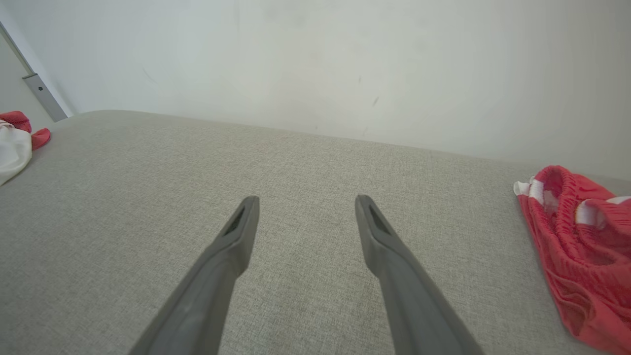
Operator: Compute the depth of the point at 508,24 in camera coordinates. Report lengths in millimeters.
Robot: approx. 300 mm
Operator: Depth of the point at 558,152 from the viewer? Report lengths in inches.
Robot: approx. 14 in
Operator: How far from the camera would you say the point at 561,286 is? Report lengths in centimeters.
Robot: approx. 14 cm
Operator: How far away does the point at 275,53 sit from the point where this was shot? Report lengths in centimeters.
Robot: approx. 44 cm
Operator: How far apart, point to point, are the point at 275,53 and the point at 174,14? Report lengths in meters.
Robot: approx. 0.22 m
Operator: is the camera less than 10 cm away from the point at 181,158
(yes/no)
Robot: no
